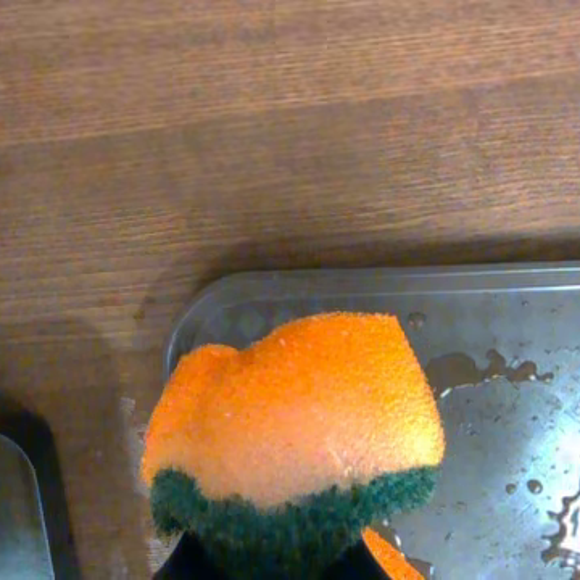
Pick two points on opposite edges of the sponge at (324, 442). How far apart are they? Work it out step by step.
Physical span ~ 4.5 cm
Endpoints: (151, 492), (436, 410)
Span in pixels = sqrt((436 - 151)**2 + (492 - 410)**2) = 297 px
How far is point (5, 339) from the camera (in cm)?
27.7
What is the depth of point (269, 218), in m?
0.275
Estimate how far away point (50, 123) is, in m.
0.268
